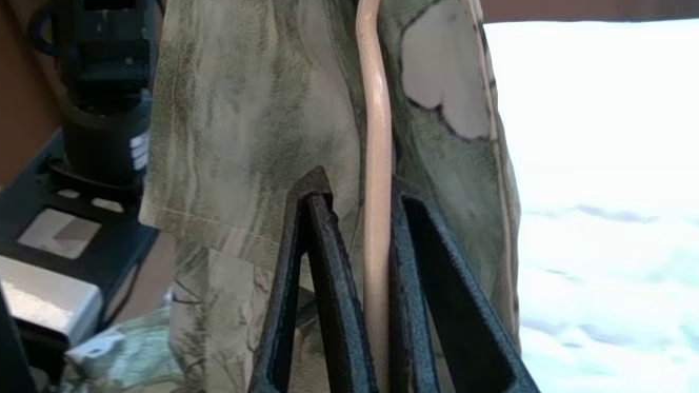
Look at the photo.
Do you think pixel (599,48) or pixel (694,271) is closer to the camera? Pixel (694,271)
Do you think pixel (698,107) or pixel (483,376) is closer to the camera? Pixel (483,376)
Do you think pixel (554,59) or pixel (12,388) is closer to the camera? Pixel (12,388)
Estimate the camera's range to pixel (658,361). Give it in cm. 45.2 cm
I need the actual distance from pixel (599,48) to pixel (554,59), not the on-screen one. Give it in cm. 5.1 cm
